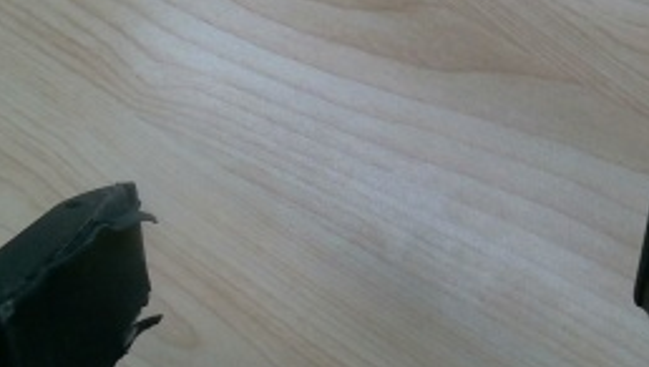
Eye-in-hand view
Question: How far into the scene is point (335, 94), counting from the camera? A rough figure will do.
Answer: 17cm.

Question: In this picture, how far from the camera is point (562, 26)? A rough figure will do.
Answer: 18cm.

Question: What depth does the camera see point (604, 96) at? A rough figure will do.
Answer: 17cm.

